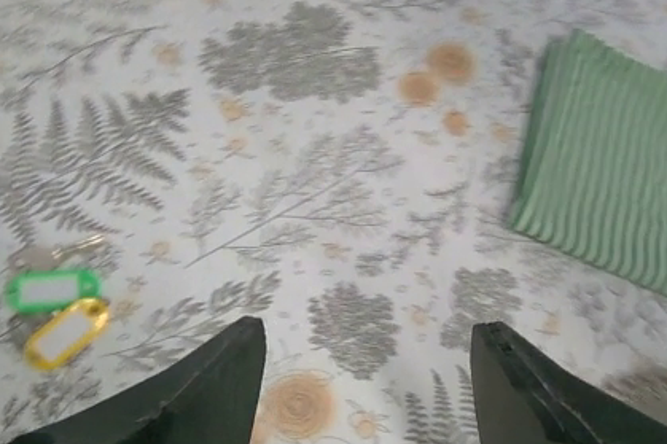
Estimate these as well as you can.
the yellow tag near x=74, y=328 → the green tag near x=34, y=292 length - 31 mm
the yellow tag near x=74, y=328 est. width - 23 mm
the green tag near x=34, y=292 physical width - 23 mm
